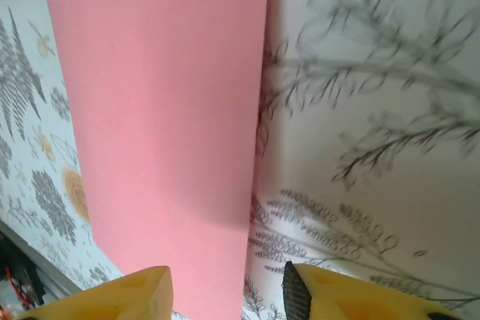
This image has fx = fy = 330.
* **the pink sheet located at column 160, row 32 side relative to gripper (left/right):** left
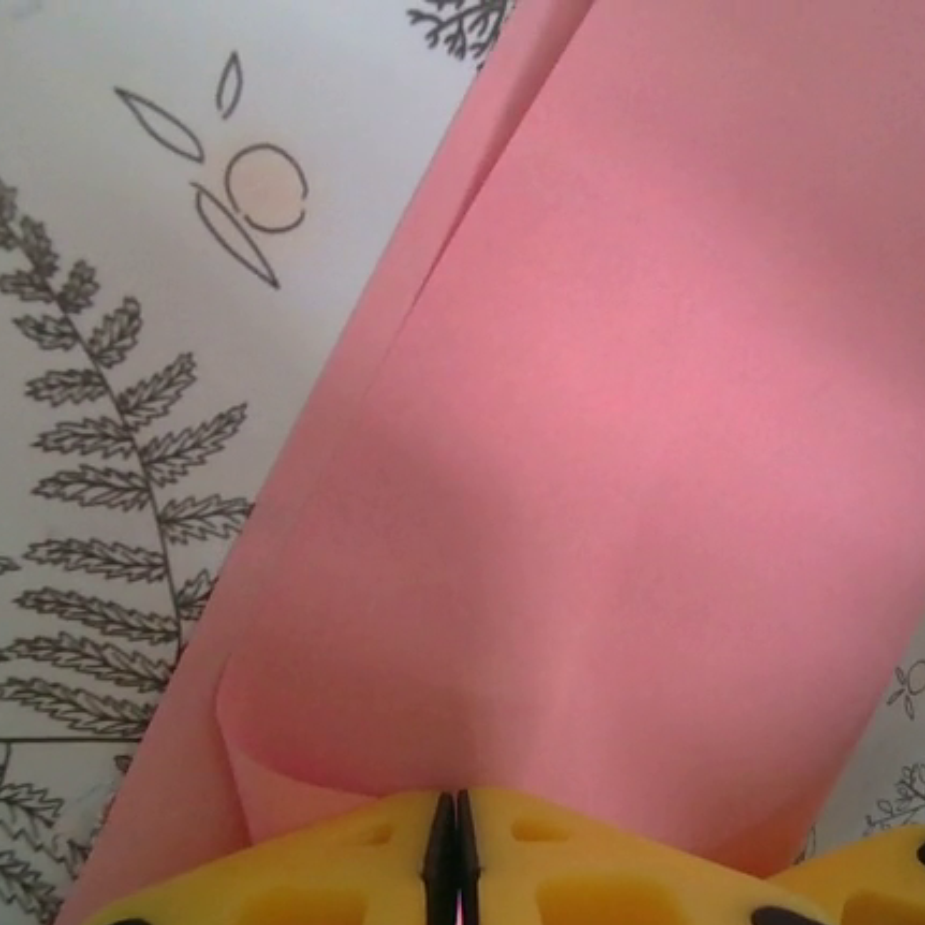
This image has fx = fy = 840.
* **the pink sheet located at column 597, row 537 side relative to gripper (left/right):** right
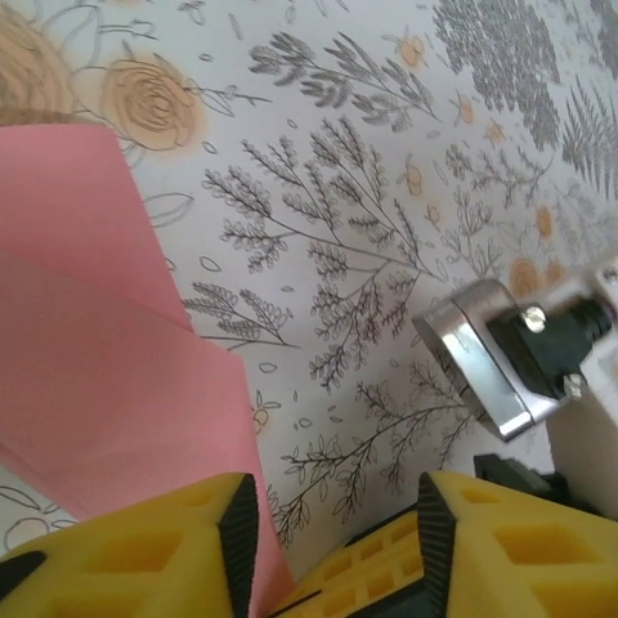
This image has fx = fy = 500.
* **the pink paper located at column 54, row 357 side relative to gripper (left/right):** left
